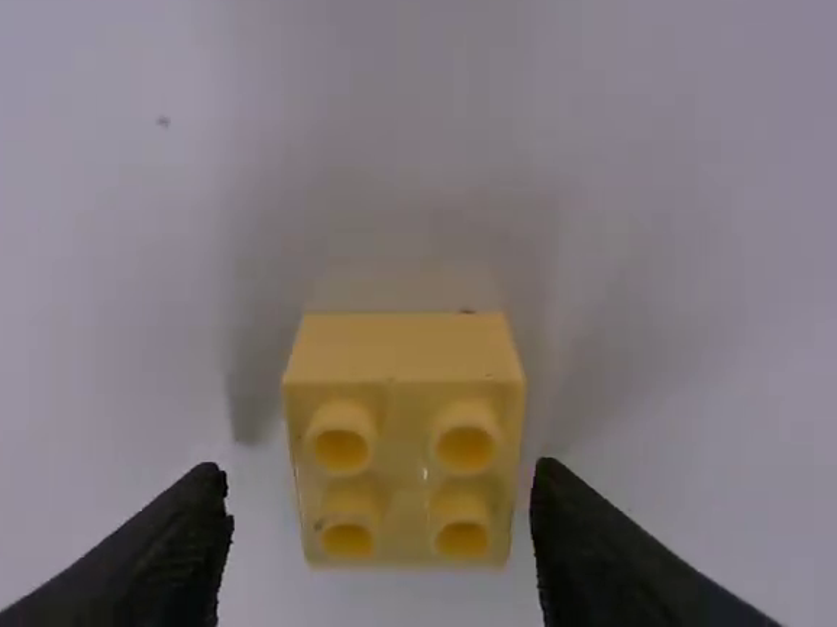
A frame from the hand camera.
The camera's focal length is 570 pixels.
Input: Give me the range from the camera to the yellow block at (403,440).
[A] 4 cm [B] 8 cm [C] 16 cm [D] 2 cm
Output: [B] 8 cm
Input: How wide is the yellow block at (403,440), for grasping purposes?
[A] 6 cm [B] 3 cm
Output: [B] 3 cm
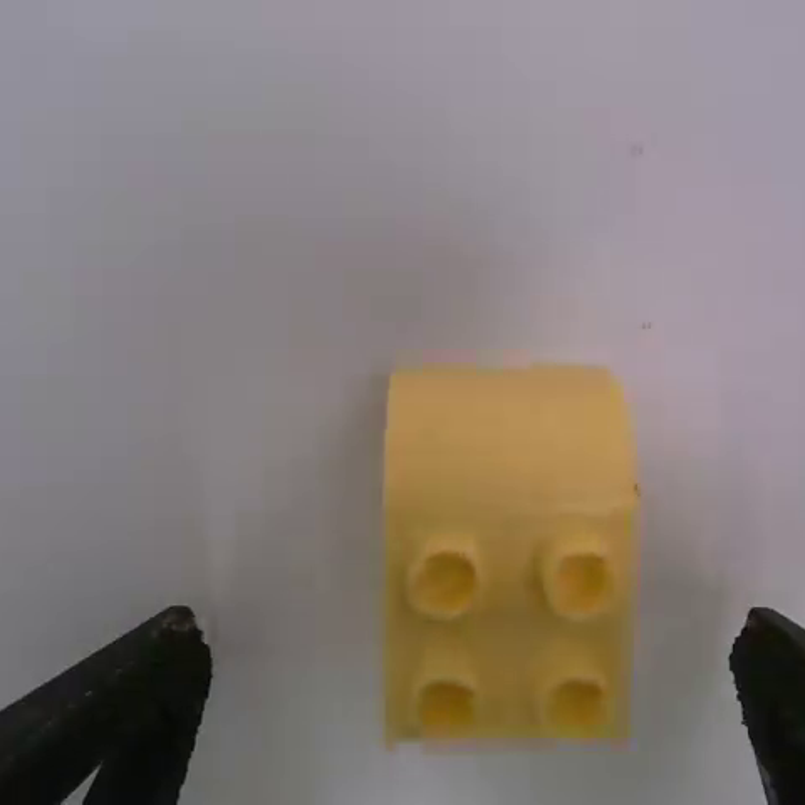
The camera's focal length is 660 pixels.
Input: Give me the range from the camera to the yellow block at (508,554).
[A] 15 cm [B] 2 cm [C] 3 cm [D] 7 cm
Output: [D] 7 cm
